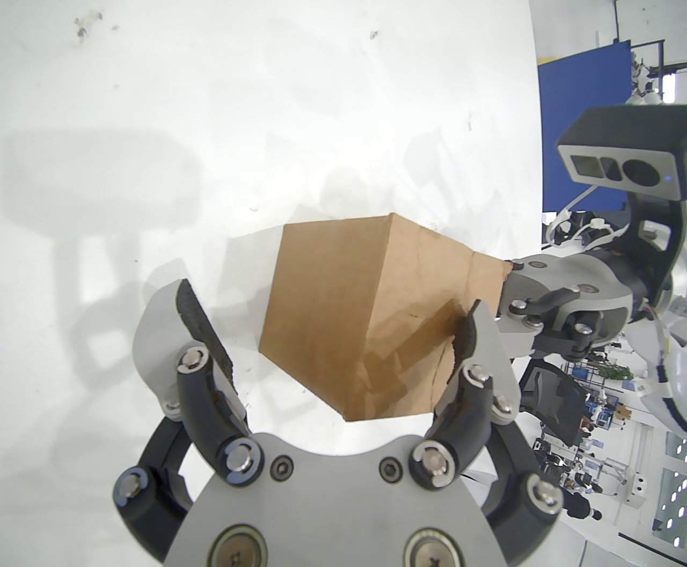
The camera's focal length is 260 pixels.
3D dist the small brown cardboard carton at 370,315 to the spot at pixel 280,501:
5.8 cm
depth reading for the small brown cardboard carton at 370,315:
9.2 cm
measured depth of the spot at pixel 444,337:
11.4 cm
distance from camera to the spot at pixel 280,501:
5.3 cm
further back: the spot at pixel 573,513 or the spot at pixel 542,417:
The spot at pixel 573,513
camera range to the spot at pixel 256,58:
12.8 cm
